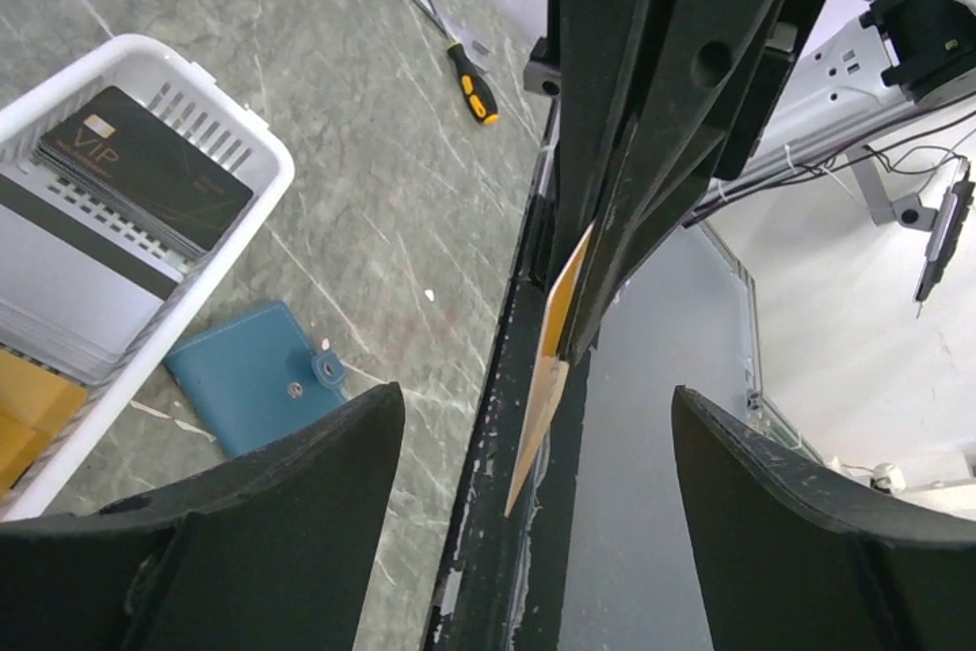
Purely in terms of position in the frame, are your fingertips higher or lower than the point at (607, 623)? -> higher
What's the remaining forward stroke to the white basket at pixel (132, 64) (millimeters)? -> roughly 223 millimeters
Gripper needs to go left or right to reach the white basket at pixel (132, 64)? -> left
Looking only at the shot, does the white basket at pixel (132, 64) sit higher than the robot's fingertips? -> yes
